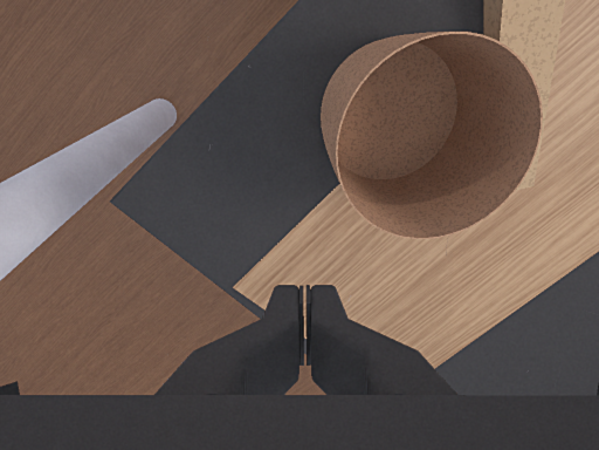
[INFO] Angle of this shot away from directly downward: 26°
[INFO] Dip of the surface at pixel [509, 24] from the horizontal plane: 10°
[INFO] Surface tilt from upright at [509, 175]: 0°
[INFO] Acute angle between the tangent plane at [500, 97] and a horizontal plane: 89°
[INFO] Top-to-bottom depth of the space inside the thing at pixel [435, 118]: 10.9 cm
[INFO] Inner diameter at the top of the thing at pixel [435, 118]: 12.5 cm
